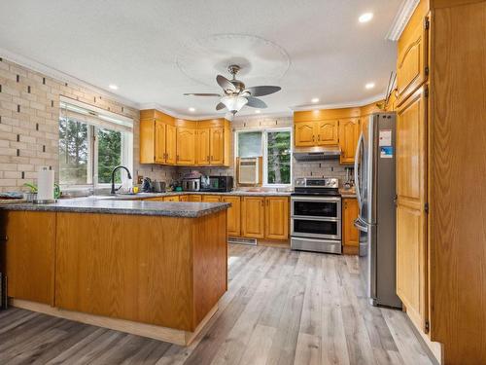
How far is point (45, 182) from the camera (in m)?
2.227
